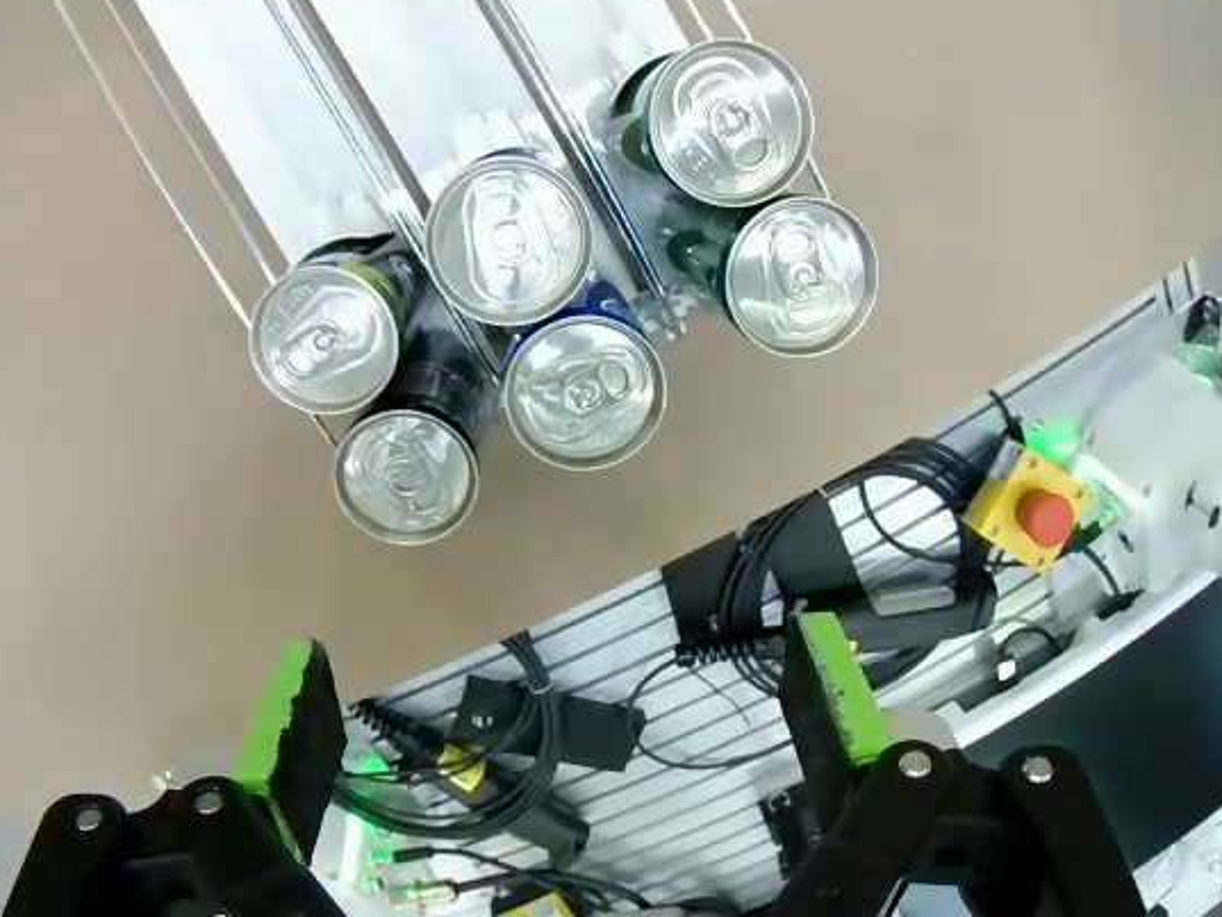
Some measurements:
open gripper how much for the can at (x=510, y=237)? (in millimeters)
52 mm
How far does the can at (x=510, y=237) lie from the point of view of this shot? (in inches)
9.7 in
